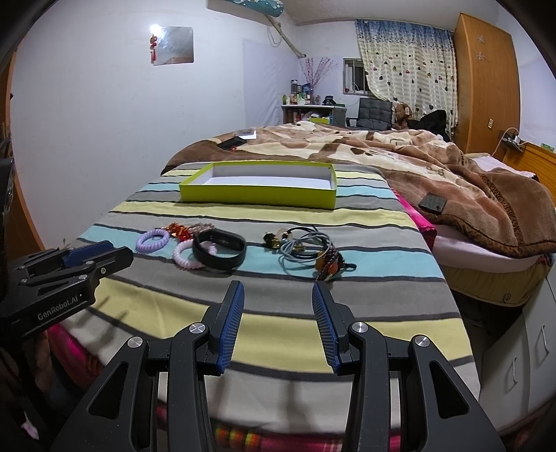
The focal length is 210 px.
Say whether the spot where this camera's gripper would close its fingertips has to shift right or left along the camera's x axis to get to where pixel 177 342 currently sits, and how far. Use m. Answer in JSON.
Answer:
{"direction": "left", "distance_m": 0.038}

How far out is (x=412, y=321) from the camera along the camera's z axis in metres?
0.152

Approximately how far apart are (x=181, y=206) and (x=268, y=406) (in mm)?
344

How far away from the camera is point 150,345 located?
0.067 m

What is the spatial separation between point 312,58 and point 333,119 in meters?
1.102

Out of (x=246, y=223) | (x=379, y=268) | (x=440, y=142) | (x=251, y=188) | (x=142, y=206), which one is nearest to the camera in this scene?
(x=379, y=268)

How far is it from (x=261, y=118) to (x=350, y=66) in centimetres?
145.5

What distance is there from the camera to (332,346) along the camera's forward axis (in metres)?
0.073

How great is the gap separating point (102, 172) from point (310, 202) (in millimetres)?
1554

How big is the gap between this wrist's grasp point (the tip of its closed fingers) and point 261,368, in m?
0.062

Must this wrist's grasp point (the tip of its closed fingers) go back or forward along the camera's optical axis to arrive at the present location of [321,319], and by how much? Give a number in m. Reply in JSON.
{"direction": "back", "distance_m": 0.036}

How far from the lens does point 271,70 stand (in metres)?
2.069

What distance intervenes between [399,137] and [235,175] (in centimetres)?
126.7

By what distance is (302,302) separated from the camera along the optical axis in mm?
183

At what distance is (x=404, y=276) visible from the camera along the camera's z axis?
0.200 m

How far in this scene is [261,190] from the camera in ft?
1.103

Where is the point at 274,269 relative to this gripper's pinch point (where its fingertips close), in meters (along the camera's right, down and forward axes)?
(-0.003, 0.001, 0.095)

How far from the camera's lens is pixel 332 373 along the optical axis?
12.6cm

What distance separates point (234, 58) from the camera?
161.1 centimetres

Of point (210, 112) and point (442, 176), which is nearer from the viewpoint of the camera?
point (442, 176)

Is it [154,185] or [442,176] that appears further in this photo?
[442,176]

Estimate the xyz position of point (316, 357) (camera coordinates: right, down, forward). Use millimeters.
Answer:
(29, 92, 138)

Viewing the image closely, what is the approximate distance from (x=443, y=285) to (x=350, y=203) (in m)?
0.202

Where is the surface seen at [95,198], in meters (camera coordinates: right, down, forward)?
(-1.306, -0.252, 1.119)

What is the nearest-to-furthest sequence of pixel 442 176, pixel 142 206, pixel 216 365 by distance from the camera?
pixel 216 365 → pixel 142 206 → pixel 442 176

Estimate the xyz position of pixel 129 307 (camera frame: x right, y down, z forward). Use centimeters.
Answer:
(-15.0, 7.5, 17.0)

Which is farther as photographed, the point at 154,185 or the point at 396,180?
the point at 396,180
